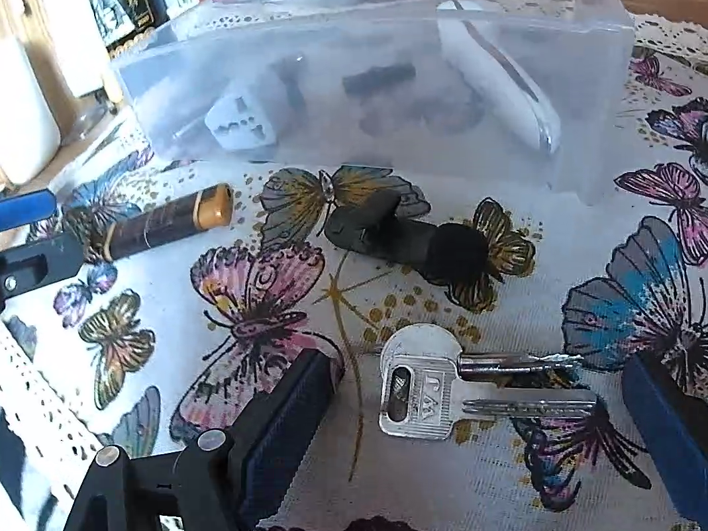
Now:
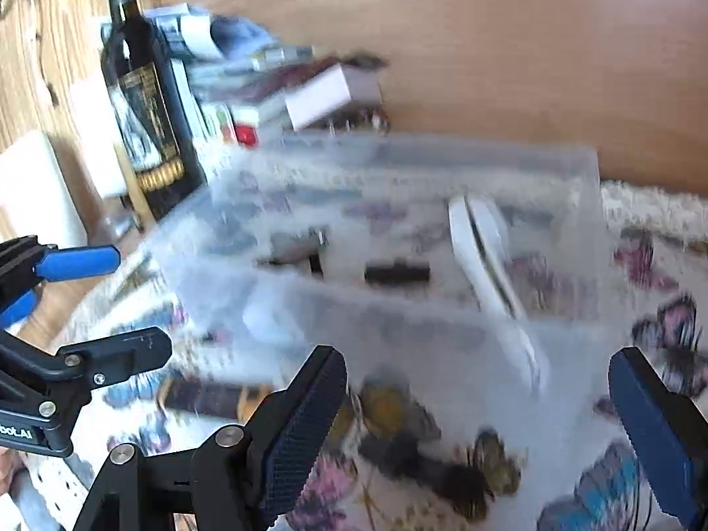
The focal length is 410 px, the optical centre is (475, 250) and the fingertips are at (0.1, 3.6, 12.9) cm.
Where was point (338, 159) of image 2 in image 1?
out of view
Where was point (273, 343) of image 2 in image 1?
[240, 150]
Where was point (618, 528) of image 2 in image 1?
[670, 319]
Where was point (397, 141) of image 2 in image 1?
out of view
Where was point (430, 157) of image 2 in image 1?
out of view
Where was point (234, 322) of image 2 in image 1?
[201, 144]
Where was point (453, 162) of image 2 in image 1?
out of view
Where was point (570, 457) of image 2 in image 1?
[595, 231]
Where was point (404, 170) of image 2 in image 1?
[387, 3]
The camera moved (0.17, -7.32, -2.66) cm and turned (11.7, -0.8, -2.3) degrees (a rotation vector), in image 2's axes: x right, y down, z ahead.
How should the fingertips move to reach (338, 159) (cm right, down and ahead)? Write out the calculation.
Match in image 1: out of view, so can't triangulate
Depth ~ 33.9 cm
Right of the camera ~ -12.0 cm
Down from the camera ~ -8.0 cm
Offset = (right, down, depth) - fingertips = (-12.0, -8.0, 33.9) - (0.1, 3.6, 12.9) = (-12.1, -11.6, 21.0) cm
If I closed now, would that point be between the fingertips? no
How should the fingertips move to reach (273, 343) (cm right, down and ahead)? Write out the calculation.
Match in image 1: (240, 150)
Lens distortion: too large to triangulate
Depth ~ 21.5 cm
Right of the camera ~ -11.9 cm
Down from the camera ~ 5.5 cm
Offset = (right, down, depth) - fingertips = (-11.9, 5.5, 21.5) - (0.1, 3.6, 12.9) = (-12.0, 1.9, 8.6) cm
If I closed now, would that point be between the fingertips? no
